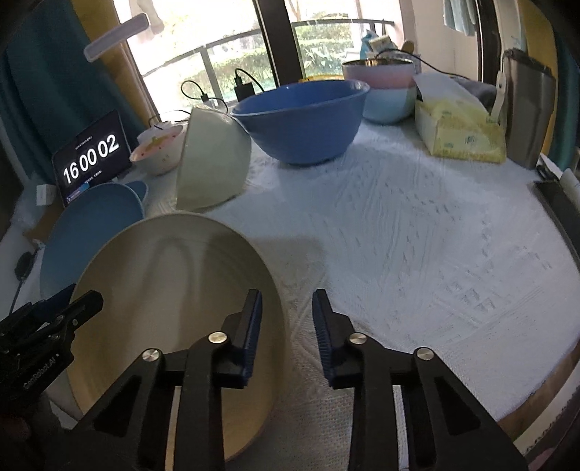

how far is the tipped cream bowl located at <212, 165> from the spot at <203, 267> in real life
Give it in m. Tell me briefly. 0.090 metres
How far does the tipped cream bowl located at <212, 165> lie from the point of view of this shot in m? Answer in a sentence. It's roughly 0.186 metres from the lens.
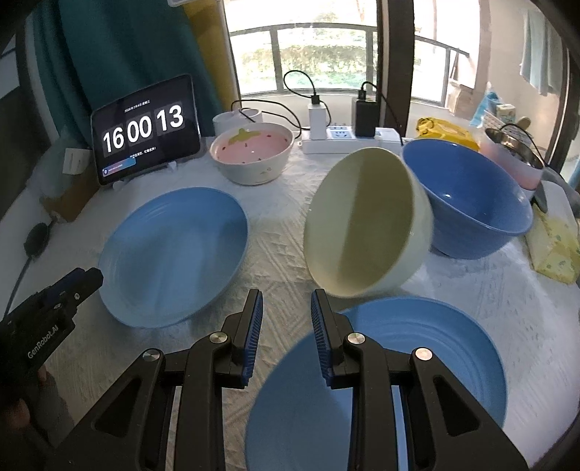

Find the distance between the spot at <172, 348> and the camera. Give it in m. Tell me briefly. About 0.166 metres.
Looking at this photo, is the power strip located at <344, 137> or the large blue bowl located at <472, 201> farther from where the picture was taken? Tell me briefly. Farther: the power strip
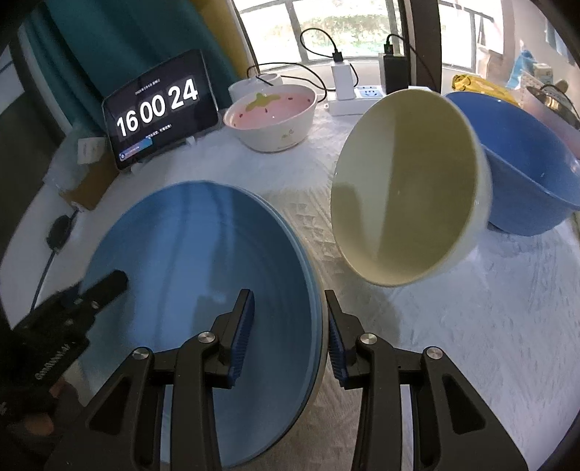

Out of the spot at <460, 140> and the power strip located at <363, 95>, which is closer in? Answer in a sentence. That's the spot at <460, 140>.
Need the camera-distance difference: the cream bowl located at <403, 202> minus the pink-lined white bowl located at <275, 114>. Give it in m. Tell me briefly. -0.134 metres.
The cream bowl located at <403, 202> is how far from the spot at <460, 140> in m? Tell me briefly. Approximately 0.087 metres.
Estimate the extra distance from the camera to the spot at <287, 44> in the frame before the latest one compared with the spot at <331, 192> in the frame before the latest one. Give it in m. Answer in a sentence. The gap is 1.119 metres.
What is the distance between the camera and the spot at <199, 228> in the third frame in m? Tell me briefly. 0.164 metres.
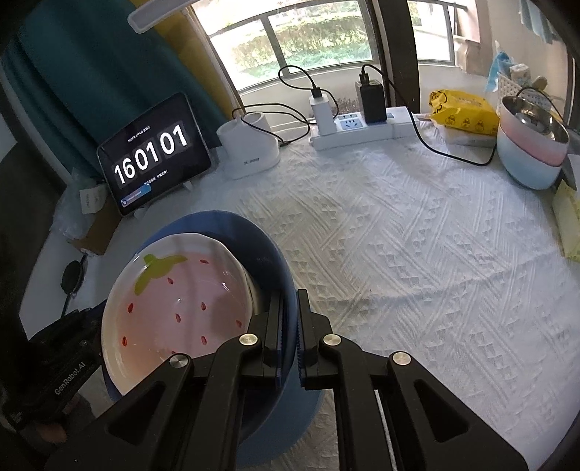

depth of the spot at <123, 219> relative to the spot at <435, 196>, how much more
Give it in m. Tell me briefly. Approximately 0.195 metres.
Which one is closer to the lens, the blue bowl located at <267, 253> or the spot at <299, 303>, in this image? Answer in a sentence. The spot at <299, 303> is nearer.
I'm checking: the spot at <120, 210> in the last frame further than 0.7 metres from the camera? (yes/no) No.
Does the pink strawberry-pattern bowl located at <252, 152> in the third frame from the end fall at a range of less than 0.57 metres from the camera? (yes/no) Yes.
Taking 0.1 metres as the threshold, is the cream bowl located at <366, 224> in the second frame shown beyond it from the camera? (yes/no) Yes.
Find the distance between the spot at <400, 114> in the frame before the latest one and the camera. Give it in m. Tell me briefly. Roughly 0.125 metres.
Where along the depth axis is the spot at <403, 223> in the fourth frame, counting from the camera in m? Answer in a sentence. That's 0.231 metres.
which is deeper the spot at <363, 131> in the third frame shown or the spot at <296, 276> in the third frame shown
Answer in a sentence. I think the spot at <363, 131> in the third frame shown.
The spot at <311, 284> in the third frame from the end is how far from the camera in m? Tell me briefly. Around 0.207 metres.
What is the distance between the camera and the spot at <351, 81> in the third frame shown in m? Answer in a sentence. That's 0.265 metres.
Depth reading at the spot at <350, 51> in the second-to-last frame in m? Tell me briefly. Approximately 1.346 metres.
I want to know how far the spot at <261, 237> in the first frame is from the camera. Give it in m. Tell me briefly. Somewhere near 0.198 metres.
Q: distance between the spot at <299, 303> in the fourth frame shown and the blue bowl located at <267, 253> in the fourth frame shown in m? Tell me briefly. Somewhere around 0.037 metres.
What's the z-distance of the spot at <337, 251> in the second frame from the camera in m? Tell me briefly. Looks like 0.219 metres.
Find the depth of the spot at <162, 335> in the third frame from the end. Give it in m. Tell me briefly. Approximately 0.174 metres.
